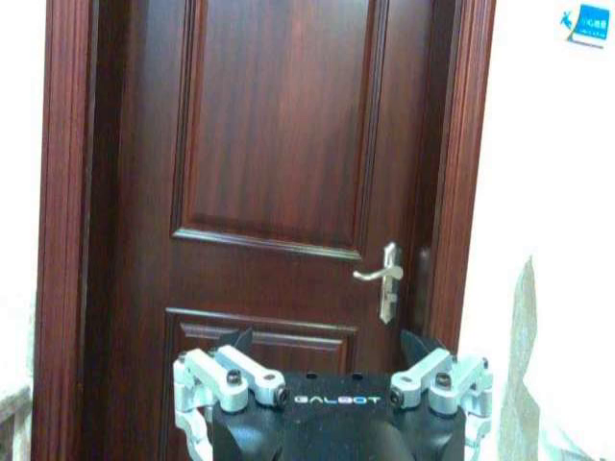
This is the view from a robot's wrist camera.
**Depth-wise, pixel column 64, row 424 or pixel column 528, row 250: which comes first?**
pixel column 64, row 424

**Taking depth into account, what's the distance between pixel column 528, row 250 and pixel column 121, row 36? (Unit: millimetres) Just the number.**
933

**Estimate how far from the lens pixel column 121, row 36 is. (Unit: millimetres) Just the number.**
640

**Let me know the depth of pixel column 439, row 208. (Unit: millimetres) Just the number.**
668

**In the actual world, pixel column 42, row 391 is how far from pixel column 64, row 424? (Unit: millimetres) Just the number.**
58

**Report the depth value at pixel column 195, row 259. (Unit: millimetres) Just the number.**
696

